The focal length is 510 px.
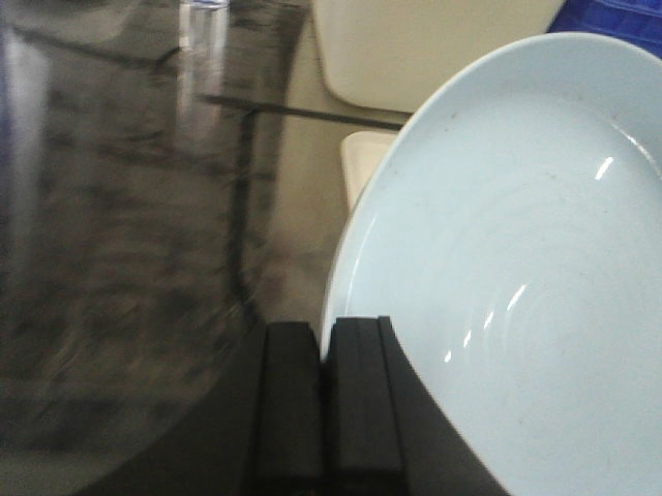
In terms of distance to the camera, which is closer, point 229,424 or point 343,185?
point 229,424

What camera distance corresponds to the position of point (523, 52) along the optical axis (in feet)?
0.480

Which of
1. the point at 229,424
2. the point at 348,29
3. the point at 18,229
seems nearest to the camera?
the point at 229,424

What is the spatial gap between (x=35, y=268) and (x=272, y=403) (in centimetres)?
29.2

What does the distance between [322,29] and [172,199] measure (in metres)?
0.311

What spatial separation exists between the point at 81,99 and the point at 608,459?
487mm

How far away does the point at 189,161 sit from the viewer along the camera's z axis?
0.449 m

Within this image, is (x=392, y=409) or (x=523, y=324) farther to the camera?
(x=523, y=324)

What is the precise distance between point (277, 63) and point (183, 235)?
382mm

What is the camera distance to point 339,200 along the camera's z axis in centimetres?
49.1

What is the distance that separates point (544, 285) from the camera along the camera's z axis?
167 mm

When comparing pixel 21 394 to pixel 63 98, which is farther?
pixel 63 98

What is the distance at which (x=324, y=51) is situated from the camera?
1.956 feet

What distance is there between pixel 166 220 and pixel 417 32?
1.074 ft

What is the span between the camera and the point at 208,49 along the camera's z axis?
659 millimetres

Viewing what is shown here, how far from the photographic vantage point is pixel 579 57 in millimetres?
159

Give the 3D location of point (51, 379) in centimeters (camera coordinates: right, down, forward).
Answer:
(-14.5, 8.2, 27.3)

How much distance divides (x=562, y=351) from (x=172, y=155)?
0.360 meters

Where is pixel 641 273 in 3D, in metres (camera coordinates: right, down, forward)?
(0.114, 0.017, 0.184)

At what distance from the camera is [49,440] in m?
0.254

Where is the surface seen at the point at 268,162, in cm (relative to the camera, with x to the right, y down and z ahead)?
(-5.5, -6.5, 51.5)

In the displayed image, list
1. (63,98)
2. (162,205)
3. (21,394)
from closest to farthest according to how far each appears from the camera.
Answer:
(21,394)
(162,205)
(63,98)

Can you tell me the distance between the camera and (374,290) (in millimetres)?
140
